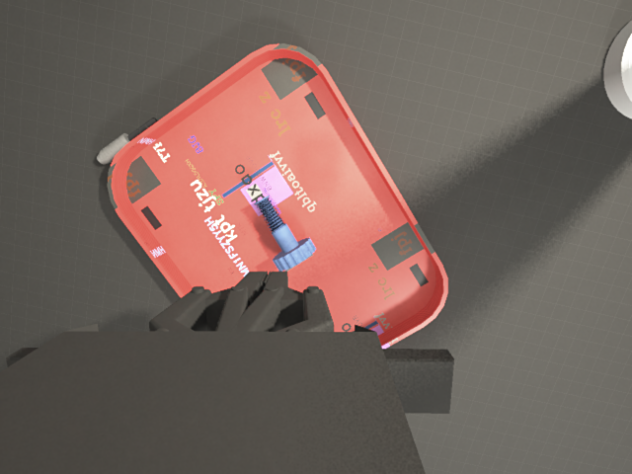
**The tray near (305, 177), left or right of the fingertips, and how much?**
1.1 cm right.

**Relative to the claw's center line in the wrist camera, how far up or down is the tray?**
4.9 cm up.

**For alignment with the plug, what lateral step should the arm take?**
14.7 cm left.

